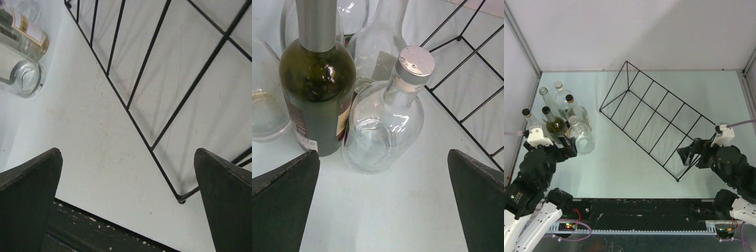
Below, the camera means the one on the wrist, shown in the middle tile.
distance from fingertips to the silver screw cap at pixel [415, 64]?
3.2 inches
